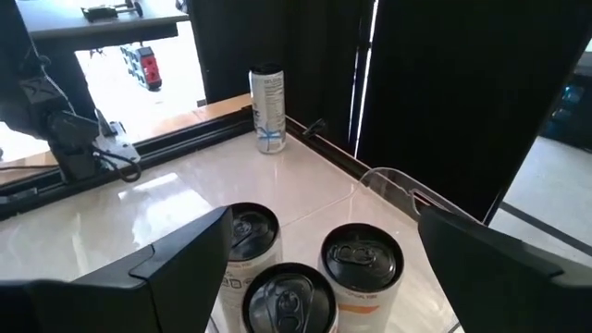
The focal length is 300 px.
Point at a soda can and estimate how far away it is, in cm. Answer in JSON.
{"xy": [265, 75], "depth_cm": 48.8}
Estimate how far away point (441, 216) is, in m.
0.093
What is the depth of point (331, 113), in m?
1.084
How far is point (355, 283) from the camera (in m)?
0.181
